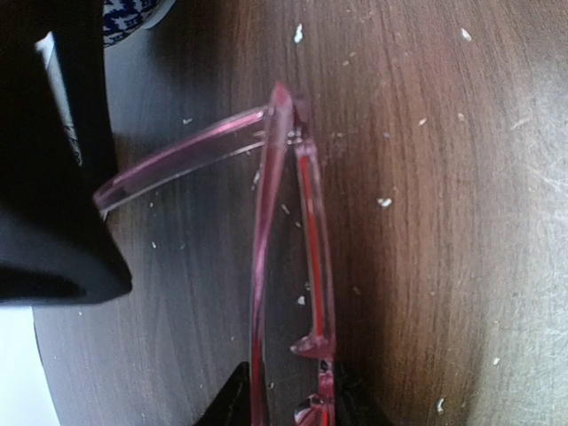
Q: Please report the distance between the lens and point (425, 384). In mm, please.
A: approximately 80 millimetres
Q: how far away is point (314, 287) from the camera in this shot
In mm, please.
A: approximately 100 millimetres
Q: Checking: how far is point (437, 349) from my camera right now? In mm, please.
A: approximately 79 millimetres
